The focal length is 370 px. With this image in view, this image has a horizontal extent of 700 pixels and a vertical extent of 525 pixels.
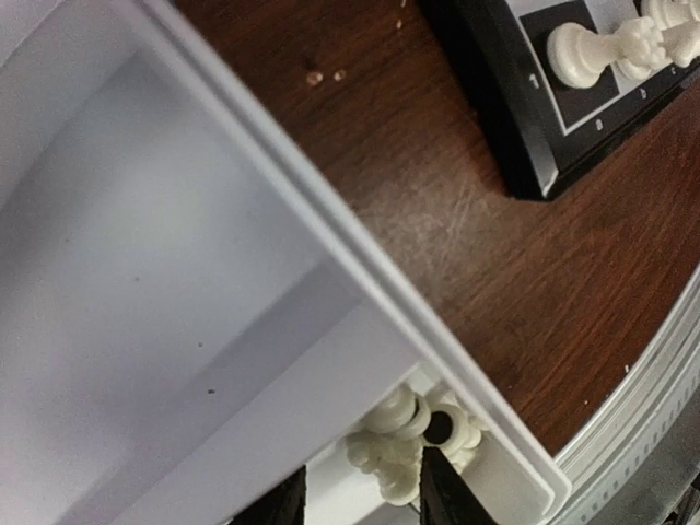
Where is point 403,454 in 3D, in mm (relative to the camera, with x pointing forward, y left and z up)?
(94, -12, -50)

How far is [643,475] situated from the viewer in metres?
0.21

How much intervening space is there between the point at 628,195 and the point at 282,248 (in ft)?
0.43

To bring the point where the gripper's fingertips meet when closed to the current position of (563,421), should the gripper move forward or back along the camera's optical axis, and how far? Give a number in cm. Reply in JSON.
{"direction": "forward", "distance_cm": 4.8}

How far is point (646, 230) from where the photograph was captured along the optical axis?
0.420 feet

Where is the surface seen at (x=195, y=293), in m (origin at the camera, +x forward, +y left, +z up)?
(0.079, 0.038, -0.005)

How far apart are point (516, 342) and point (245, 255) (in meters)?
0.09

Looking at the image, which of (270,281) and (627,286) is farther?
(627,286)

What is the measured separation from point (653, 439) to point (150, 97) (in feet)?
1.09

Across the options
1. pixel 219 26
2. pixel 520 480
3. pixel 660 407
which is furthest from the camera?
pixel 660 407

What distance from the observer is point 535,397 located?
128 millimetres

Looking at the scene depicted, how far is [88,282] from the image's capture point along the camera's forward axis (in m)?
0.07

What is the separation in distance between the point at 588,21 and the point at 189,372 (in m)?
0.15

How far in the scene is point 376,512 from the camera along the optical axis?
4.50 inches

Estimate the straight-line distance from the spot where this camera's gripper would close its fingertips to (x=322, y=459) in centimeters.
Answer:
1.4

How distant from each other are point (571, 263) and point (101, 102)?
146mm

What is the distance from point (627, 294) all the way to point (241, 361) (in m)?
0.15

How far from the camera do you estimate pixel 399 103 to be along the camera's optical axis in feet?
0.27

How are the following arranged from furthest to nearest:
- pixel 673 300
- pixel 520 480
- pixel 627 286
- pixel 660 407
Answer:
pixel 660 407, pixel 673 300, pixel 627 286, pixel 520 480

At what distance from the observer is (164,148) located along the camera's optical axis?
6.9 centimetres

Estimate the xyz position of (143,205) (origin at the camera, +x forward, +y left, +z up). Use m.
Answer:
(0.070, 0.047, 0.015)

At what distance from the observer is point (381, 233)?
0.298 ft

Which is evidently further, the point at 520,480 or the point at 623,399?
the point at 623,399

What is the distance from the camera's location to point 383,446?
9.5cm

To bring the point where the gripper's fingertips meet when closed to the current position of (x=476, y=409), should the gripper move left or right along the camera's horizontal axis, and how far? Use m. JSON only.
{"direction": "right", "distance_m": 0.021}

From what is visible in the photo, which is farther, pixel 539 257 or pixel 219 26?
pixel 539 257

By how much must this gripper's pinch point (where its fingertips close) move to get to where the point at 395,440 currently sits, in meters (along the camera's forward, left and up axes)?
(0.001, -0.009, 0.007)
